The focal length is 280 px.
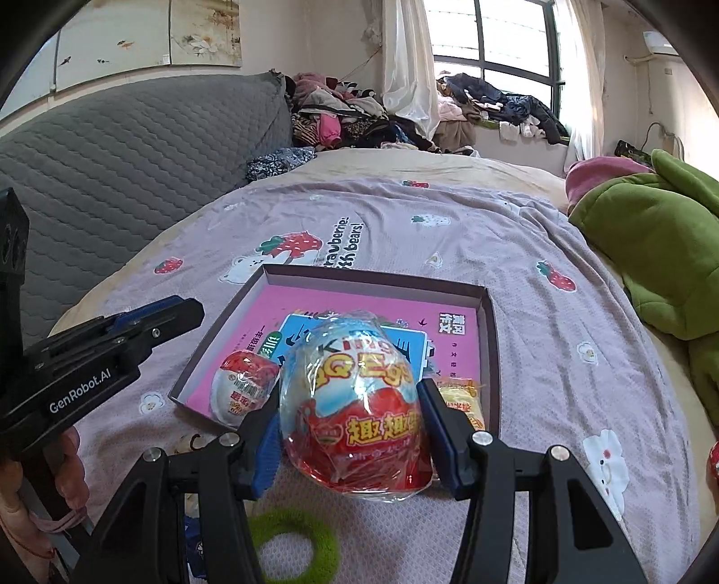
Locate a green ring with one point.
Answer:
(291, 543)

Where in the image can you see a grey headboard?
(112,179)

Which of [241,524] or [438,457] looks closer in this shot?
[241,524]

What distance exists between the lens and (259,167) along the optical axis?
1013 mm

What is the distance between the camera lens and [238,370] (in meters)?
0.219

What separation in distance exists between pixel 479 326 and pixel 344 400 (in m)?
0.258

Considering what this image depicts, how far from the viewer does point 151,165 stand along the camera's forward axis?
58.9 cm

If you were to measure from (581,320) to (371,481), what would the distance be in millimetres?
366

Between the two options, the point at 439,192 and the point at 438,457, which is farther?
the point at 439,192

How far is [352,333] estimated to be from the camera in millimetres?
96

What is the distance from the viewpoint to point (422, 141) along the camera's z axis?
1709 millimetres

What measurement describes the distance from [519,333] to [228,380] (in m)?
0.312

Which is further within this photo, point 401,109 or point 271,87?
point 401,109

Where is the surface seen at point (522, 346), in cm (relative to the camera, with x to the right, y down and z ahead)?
(18.8, 3.6, 27.1)

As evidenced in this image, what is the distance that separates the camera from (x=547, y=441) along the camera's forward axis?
18.7cm

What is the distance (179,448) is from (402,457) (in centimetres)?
19.7

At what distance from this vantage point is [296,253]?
1.455ft

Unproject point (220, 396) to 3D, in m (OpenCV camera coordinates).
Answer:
(-0.117, 0.071, 0.210)

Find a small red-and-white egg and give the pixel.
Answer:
(244, 387)

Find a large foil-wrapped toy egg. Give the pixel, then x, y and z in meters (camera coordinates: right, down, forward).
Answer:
[355, 404], at (0.000, 0.026, 0.077)

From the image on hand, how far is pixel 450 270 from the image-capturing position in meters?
0.381
